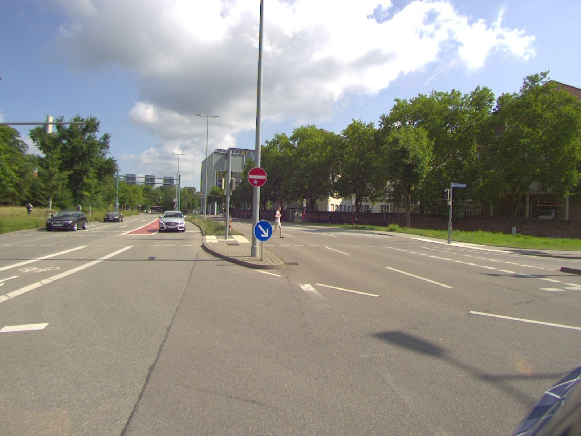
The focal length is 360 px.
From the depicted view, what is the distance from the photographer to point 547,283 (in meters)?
8.29

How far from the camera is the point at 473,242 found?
2260cm

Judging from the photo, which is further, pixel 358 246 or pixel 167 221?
pixel 167 221

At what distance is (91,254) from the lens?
461 inches

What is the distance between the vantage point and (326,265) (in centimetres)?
1026

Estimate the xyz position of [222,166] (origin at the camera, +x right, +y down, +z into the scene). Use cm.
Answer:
(-365, -262, 1898)

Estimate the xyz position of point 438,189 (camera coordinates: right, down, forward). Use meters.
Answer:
(20.04, -3.82, 50.48)

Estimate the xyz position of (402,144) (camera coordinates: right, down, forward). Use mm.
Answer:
(10382, -6585, 34171)

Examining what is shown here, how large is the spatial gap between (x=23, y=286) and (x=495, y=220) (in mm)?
52127

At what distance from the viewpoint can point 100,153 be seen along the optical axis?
71550 mm

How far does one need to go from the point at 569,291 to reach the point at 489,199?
4770 centimetres

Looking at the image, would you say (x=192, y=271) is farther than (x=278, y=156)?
No

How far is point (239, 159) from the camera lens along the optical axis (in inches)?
760

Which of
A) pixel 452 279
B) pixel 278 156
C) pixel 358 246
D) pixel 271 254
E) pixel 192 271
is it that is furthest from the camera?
pixel 278 156

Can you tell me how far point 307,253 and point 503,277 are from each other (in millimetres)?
6313

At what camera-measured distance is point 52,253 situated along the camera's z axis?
1194cm

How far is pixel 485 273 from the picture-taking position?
9.46 m

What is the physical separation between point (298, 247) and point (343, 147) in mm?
47328

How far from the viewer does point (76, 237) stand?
59.5 feet

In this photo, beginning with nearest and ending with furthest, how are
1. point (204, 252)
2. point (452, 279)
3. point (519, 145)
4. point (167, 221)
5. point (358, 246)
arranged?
point (452, 279) → point (204, 252) → point (358, 246) → point (167, 221) → point (519, 145)

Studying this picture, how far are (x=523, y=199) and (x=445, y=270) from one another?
4626cm

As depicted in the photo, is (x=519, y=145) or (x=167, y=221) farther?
(x=519, y=145)

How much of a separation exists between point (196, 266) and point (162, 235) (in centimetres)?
1239
